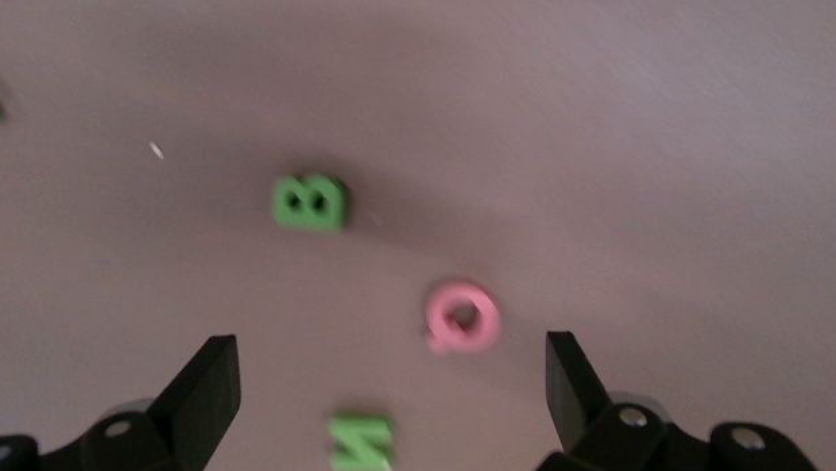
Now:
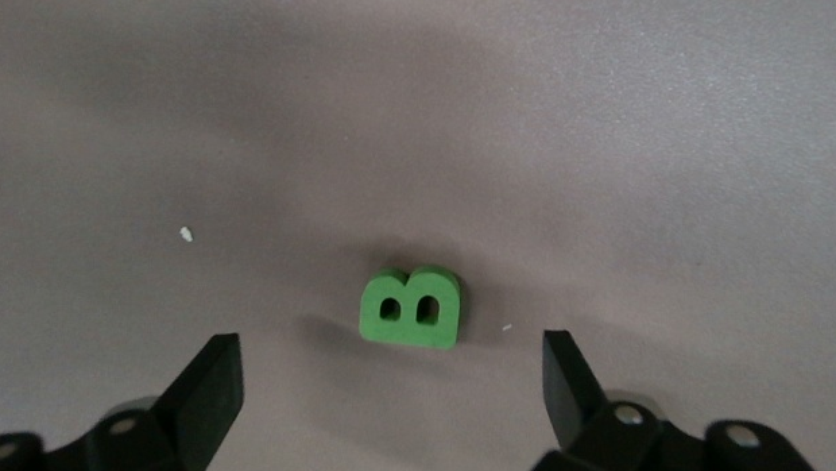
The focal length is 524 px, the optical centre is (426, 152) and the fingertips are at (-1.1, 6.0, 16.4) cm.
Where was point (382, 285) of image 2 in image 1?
[287, 184]
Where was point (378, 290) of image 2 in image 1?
[284, 188]
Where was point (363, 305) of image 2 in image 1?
[273, 197]
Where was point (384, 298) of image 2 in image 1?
[289, 194]
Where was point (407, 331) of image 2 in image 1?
[305, 218]
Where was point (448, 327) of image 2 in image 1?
[335, 218]
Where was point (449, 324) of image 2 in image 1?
[336, 216]
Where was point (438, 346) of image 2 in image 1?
[327, 229]
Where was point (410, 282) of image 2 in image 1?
[308, 185]
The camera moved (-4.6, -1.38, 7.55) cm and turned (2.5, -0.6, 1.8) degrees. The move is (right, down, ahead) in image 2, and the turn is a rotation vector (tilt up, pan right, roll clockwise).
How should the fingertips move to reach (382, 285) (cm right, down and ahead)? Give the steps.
Same point in image 1: (287, 184)
Lens distortion: small
Without the rotation = (287, 184) rotated by (-2.5, 0.6, -1.8) degrees = (294, 211)
Disparity in x = 294 − 382 = -88 px
Pixels from centre = 294 − 426 = -132 px
Depth = (focal length × move right − pixels from centre × move ahead) / disparity = (524 × (-4.6) − (-132) × 7.55) / (-88) = (-2410.4 − (-996.6)) / (-88) = -1413.8 / (-88) = 16.1 cm
Right of the camera = (x − centre x) × depth / focal length = (382 − 426) × 16.1 / 524 = -1.4 cm
Down from the camera = (y − centre y) × depth / focal length = (285 − 152) × 16.1 / 524 = 4.1 cm
Offset = (right, down, depth) − fingertips = (-1.4, 4.1, 16.1) − (-1.1, 6.0, 16.4) = (-0.3, -1.9, -0.3) cm
Would closing now pinch that exact spot? no
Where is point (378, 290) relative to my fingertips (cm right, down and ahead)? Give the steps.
Same point in image 1: (284, 188)
Lens distortion: small
Without the rotation = (284, 188) rotated by (-2.5, 0.6, -1.8) degrees = (291, 215)
Disparity in x = 291 − 378 = -87 px
Pixels from centre = 291 − 426 = -135 px
Depth = (focal length × move right − pixels from centre × move ahead) / disparity = (524 × (-4.6) − (-135) × 7.55) / (-87) = (-2410.4 − (-1019.25)) / (-87) = -1391.15 / (-87) = 16.0 cm
Right of the camera = (x − centre x) × depth / focal length = (378 − 426) × 16.0 / 524 = -1.5 cm
Down from the camera = (y − centre y) × depth / focal length = (290 − 152) × 16.0 / 524 = 4.2 cm
Offset = (right, down, depth) − fingertips = (-1.5, 4.2, 16.0) − (-1.1, 6.0, 16.4) = (-0.4, -1.8, -0.4) cm
Would closing now pinch that exact spot? maybe
